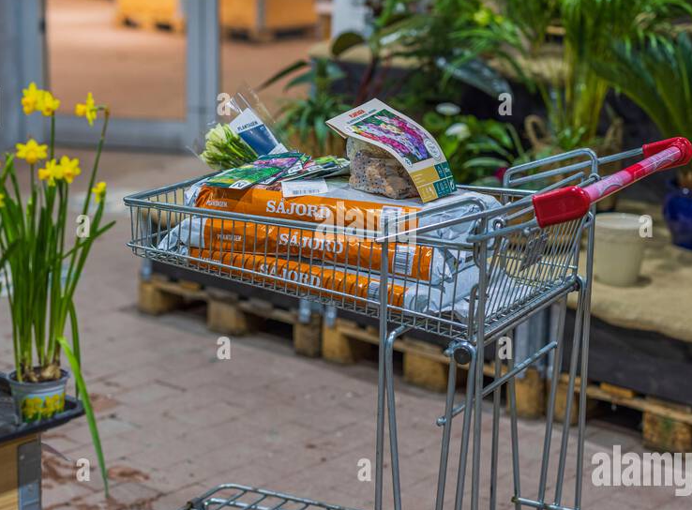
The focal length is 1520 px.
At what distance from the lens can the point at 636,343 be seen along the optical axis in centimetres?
457

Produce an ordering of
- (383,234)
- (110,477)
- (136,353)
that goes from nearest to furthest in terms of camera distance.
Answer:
(383,234)
(110,477)
(136,353)

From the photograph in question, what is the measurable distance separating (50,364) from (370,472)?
1620mm

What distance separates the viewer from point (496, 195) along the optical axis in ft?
12.7

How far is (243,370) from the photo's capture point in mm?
5255

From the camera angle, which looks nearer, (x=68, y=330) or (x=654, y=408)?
(x=654, y=408)

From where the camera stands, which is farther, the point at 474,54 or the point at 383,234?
the point at 474,54

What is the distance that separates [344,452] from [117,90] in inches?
183

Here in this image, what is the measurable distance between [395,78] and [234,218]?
3579mm

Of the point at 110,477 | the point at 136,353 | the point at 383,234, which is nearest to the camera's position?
the point at 383,234

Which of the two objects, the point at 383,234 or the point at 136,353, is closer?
the point at 383,234

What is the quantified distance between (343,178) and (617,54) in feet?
7.70

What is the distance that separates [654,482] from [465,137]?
178 centimetres

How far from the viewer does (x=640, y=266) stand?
495cm

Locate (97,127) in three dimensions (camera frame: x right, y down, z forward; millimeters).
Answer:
(-1368, -701, 8394)

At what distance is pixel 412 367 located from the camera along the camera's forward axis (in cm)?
512

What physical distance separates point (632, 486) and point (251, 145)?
1.80 m

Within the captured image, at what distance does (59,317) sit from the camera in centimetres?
291

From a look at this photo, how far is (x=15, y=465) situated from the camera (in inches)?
115

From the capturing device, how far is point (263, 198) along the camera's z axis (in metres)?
2.95

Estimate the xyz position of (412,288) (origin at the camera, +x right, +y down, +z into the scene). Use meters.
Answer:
(0.12, 0.06, 2.79)

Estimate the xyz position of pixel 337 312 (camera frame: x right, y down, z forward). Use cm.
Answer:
(-3, 20, 521)

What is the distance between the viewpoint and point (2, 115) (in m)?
8.23
